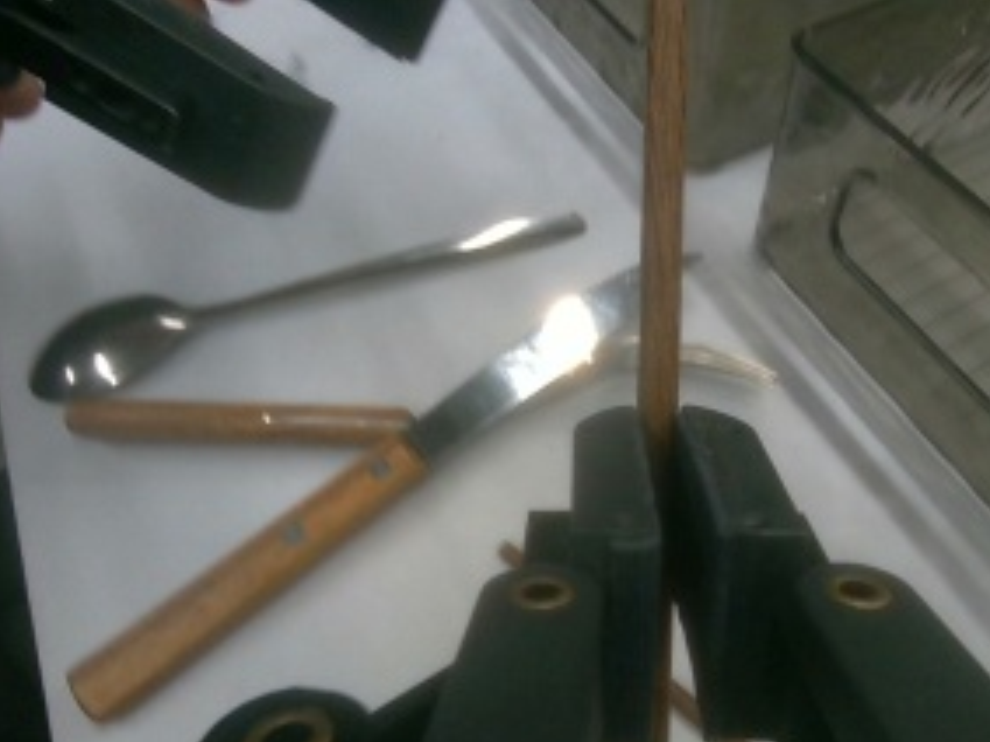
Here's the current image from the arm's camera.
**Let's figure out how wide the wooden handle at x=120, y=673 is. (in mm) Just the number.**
15

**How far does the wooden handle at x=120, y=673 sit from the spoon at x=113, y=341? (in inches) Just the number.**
4.3

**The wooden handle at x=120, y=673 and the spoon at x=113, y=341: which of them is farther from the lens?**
spoon

